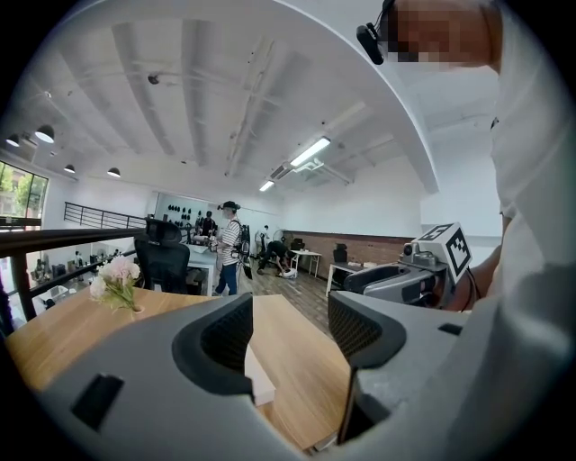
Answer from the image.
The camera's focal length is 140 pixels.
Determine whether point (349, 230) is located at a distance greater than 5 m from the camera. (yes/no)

No

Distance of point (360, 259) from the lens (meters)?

It's about 2.955 m away.

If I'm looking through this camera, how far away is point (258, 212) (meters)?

I'd estimate 5.999 m.

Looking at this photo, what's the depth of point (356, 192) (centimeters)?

Maybe 321.7 cm.

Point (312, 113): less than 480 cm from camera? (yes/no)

Yes

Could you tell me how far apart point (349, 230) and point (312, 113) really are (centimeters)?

Straight line: 276.6 cm.

